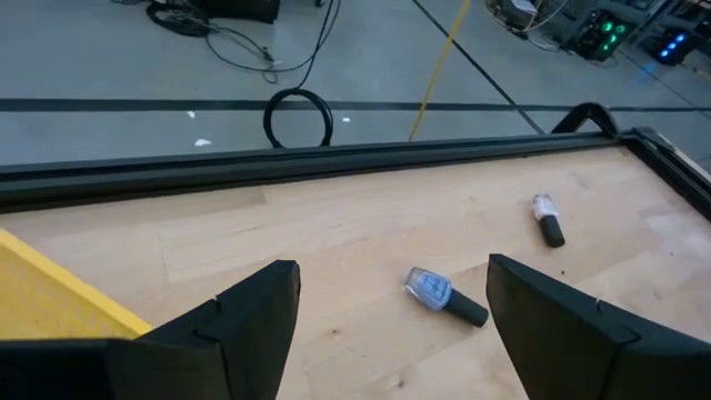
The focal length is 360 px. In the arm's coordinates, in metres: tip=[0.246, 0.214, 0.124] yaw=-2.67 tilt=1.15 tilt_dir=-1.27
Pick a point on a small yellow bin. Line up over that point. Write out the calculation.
Small yellow bin: pixel (52, 307)
Where the gripper would land: (292, 391)
Error right in the picture ~ -0.119 m
Error up in the picture ~ 0.016 m
Picture right, in the arm's axes = (cos(yaw), sin(yaw)) = (cos(-2.67), sin(-2.67)) = (-0.891, -0.454)
Picture up, in the arm's axes = (-sin(yaw), cos(yaw)) = (0.454, -0.891)
Move = error right * picture right + error up * picture up = -0.119 * (-0.891, -0.454) + 0.016 * (0.454, -0.891) = (0.113, 0.040) m
Target = tip + move = (0.246, 0.214) + (0.113, 0.040) = (0.359, 0.254) m
Length of the move = sqrt(0.113**2 + 0.040**2) = 0.120 m
Already lined up (within 0.02 m)? 0.120 >= 0.02, so no
